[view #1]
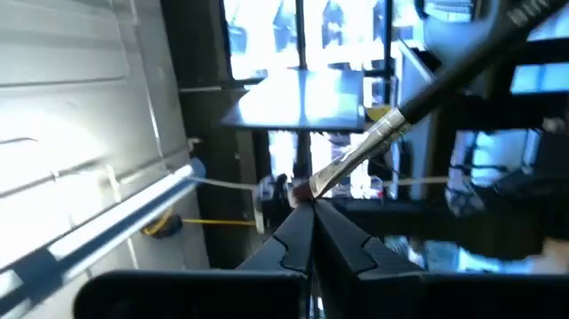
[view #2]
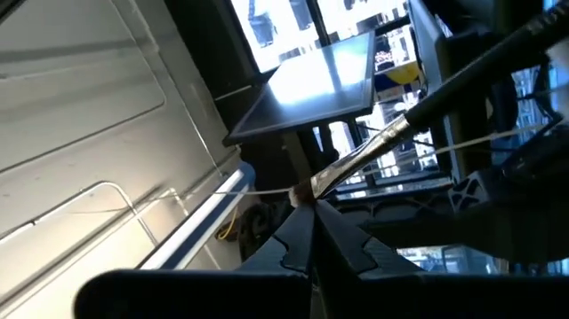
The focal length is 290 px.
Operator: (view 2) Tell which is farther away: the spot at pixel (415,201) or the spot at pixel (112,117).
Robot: The spot at pixel (112,117).
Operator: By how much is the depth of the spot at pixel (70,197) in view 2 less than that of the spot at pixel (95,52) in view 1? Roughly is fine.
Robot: 0.5 m.
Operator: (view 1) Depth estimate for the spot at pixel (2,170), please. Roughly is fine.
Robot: 2.1 m.
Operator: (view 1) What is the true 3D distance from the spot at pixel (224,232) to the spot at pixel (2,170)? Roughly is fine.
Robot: 2.8 m.
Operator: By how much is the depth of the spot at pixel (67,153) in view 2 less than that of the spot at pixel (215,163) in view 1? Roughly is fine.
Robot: 2.2 m.
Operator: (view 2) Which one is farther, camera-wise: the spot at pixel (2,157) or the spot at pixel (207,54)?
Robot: The spot at pixel (207,54).
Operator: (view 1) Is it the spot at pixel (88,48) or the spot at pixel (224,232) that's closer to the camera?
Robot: The spot at pixel (88,48).
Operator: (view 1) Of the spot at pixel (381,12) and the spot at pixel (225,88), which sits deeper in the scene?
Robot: The spot at pixel (225,88).
